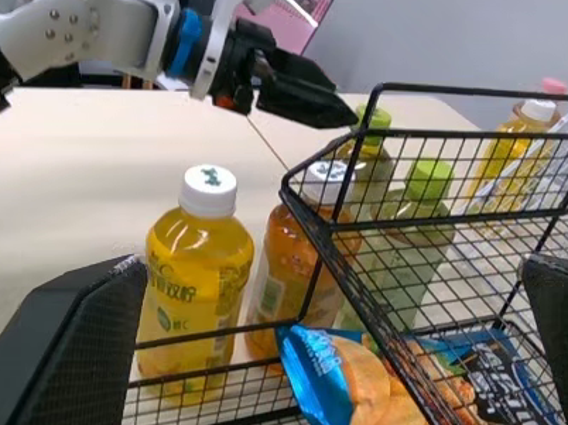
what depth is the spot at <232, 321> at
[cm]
Approx. 34.7 centimeters.
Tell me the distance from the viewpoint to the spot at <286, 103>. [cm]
Approx. 38.8 centimeters.
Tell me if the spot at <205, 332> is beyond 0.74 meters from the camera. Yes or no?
No.
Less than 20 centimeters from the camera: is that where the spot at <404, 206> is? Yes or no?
No.
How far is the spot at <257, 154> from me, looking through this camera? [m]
Approx. 0.666 meters.
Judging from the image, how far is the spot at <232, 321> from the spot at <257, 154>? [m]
Approx. 0.348 meters.
